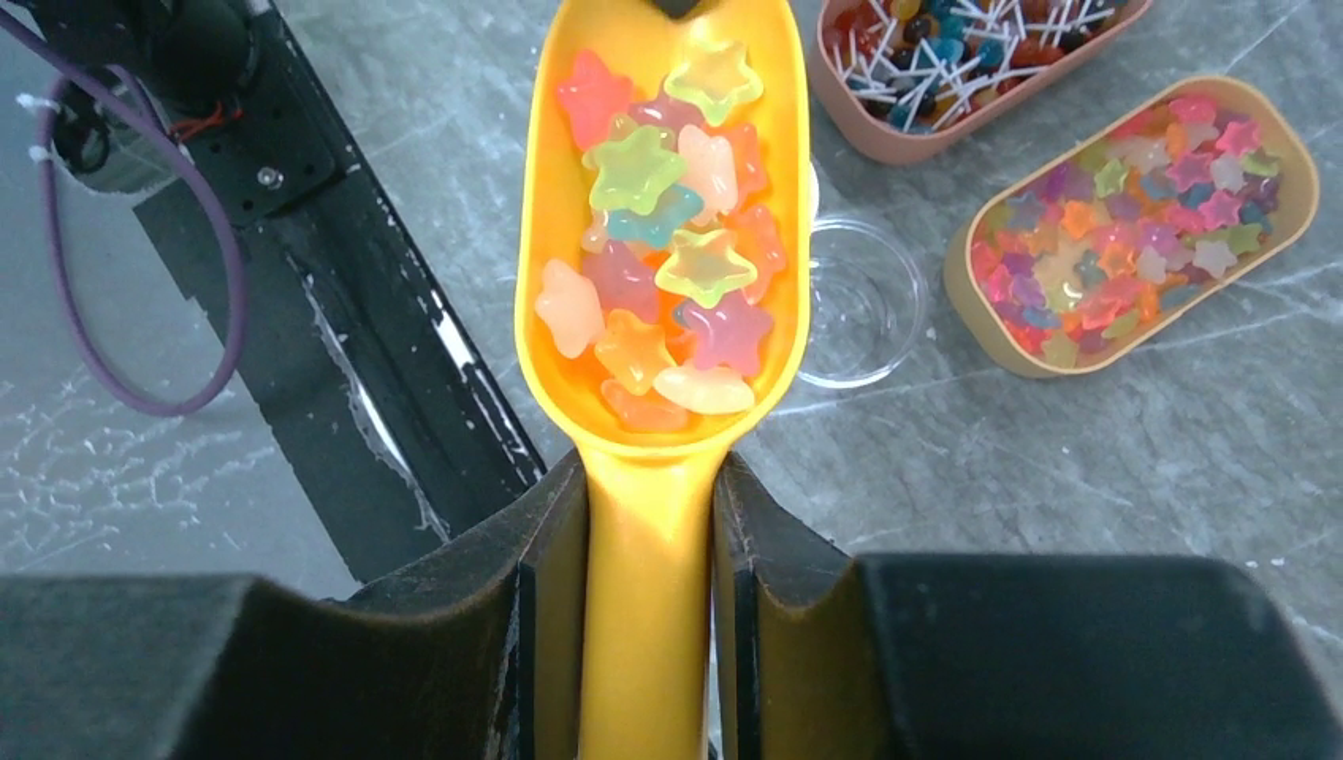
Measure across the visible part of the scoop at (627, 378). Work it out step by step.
Real span ≈ 5.1 cm
Edges: (526, 377), (789, 381)
Span in the image = sqrt((789 - 526)^2 + (381 - 377)^2) = 263 px
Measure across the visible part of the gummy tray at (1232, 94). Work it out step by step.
Real span ≈ 19.5 cm
Edges: (973, 333), (1287, 124)
Span in the image = sqrt((1287 - 973)^2 + (333 - 124)^2) = 377 px
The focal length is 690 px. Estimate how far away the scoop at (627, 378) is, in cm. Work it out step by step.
Distance = focal length * real span / span in the image = 690 * 5.1 / 263 = 13.4 cm
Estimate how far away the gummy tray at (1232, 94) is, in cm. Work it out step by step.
Distance = focal length * real span / span in the image = 690 * 19.5 / 377 = 35.7 cm
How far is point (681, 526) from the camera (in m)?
0.122
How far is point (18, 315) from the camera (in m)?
0.388
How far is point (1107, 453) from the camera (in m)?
0.381
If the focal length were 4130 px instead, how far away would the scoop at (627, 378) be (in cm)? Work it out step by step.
Distance = focal length * real span / span in the image = 4130 * 5.1 / 263 = 80.1 cm
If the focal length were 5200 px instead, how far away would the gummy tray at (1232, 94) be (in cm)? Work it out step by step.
Distance = focal length * real span / span in the image = 5200 * 19.5 / 377 = 269.0 cm
